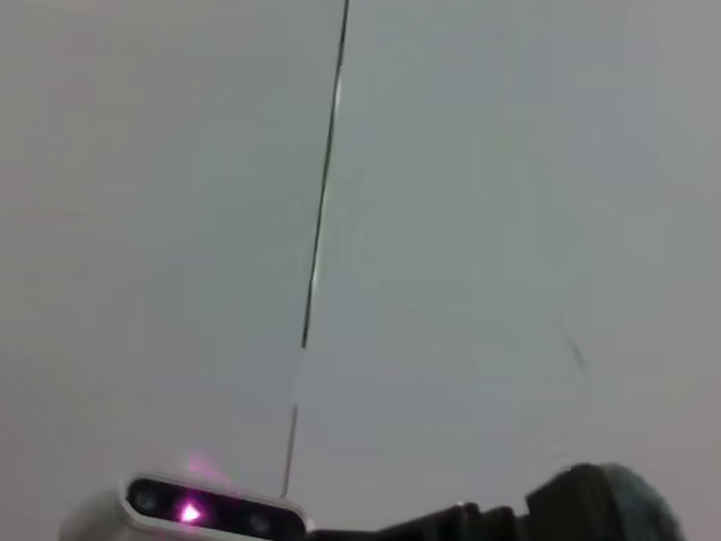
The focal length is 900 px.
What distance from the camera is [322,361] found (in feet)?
2.290

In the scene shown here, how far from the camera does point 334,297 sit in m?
0.704

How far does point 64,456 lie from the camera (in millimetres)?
657

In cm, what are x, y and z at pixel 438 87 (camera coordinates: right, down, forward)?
(6.4, -14.9, 73.0)

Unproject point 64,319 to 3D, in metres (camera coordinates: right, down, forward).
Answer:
(-0.213, 0.035, 0.662)

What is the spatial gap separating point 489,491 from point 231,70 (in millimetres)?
384

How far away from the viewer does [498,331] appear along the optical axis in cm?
72.9

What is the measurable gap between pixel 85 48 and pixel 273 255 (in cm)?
20.3

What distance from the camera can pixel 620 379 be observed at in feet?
2.446

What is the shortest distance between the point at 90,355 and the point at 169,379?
58mm

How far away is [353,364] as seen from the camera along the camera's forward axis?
703 millimetres

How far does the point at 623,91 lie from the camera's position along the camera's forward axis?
76.6 cm

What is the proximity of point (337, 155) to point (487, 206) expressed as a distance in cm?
13.1

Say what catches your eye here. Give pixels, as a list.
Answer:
- towel [633,531]

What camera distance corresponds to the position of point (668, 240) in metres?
0.764
